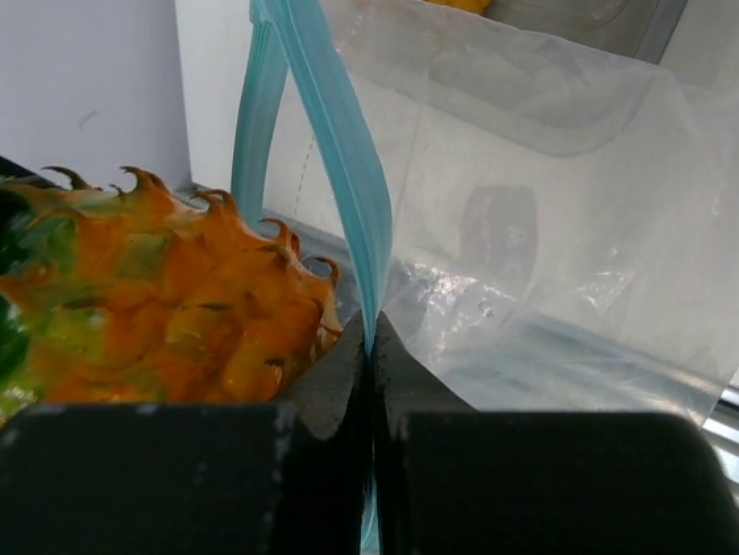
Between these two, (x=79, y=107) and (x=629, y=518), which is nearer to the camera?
(x=629, y=518)

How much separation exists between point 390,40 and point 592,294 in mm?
255

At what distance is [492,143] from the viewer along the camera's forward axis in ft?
1.256

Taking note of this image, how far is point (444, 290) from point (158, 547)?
41.2cm

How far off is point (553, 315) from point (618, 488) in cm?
39.9

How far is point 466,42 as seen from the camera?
1.237ft

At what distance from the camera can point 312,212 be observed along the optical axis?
1.966ft

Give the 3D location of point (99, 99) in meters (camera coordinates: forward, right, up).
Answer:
(0.705, -0.386, 0.254)

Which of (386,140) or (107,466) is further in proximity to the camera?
(386,140)

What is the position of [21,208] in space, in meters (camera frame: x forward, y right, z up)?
(0.113, -0.079, 0.016)

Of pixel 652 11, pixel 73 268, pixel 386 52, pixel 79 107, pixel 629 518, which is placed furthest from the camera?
pixel 79 107

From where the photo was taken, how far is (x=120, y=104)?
0.729m

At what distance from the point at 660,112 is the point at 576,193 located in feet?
0.241

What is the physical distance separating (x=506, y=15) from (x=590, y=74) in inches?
3.17

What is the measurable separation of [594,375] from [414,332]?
149 millimetres

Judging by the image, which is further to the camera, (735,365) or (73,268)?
(735,365)

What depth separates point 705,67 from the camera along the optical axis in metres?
0.301

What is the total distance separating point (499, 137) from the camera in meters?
0.380

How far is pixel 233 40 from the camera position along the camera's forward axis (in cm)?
61.3

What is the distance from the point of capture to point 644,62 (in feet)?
1.054

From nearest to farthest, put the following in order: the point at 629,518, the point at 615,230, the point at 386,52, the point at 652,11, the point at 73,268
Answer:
1. the point at 629,518
2. the point at 73,268
3. the point at 652,11
4. the point at 615,230
5. the point at 386,52

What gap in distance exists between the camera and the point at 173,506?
0.098 feet

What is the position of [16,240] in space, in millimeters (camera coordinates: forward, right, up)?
(109, -78, 8)
